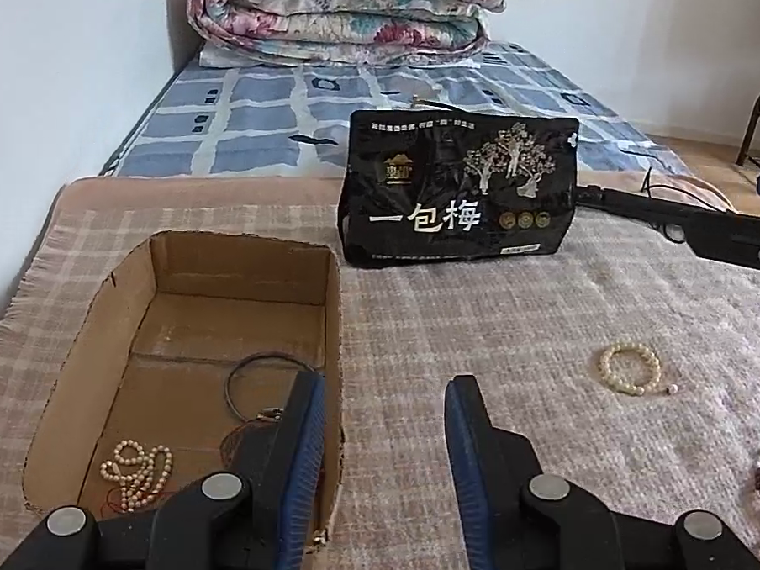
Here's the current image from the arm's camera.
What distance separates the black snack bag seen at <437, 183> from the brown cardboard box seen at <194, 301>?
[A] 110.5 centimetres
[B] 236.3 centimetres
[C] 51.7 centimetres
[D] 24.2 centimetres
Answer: D
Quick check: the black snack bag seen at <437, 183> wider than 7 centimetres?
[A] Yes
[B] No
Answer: A
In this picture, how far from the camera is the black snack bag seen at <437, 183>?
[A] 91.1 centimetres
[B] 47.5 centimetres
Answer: B
